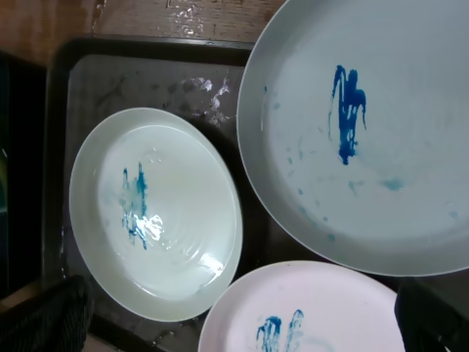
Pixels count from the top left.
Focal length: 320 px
fingers to the plate seen at [154, 209] forward along the gripper's axis: 17.6 cm
TCP delta to the small black tray seen at [115, 72]: 12.0 cm to the left, 3.6 cm up and 23.1 cm forward
